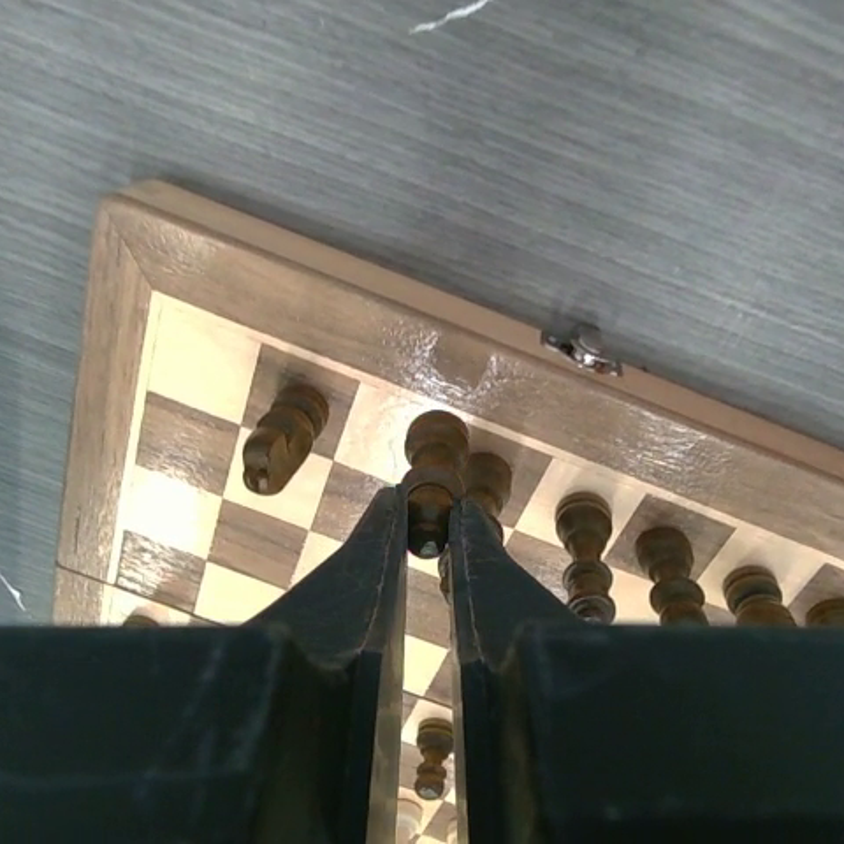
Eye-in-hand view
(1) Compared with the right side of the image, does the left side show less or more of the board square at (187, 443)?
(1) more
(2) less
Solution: (1)
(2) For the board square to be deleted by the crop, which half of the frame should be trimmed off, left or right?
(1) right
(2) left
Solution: (2)
